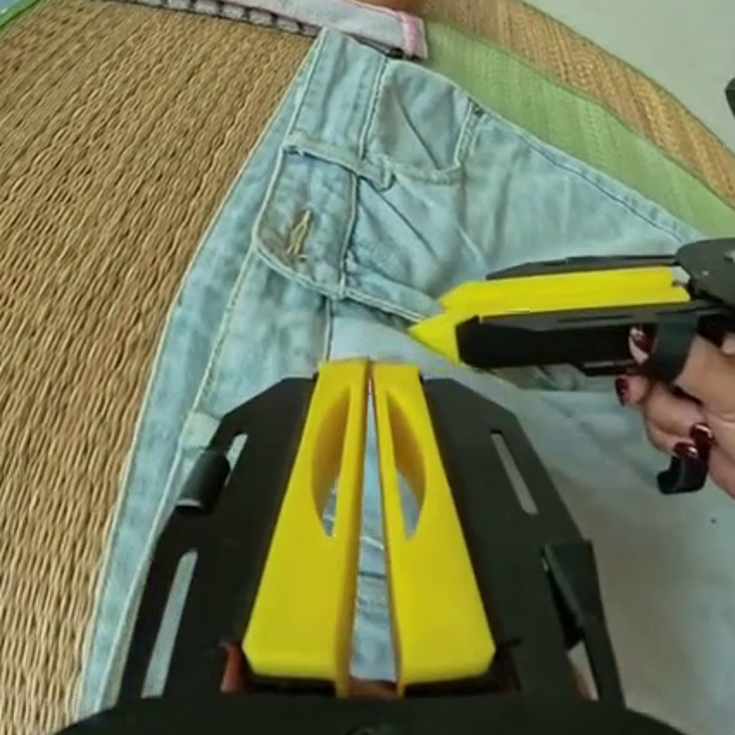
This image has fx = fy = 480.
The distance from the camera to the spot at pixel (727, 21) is 0.787m.
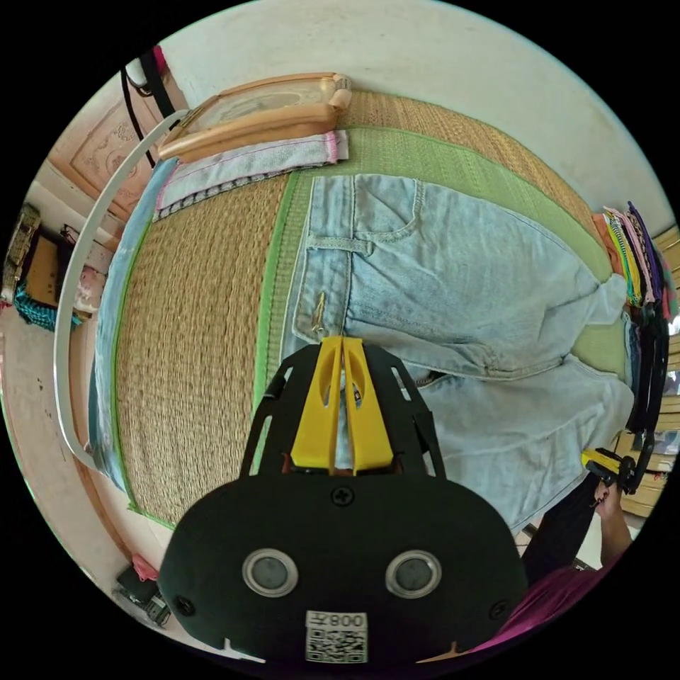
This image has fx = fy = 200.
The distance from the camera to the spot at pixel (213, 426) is 0.257m.
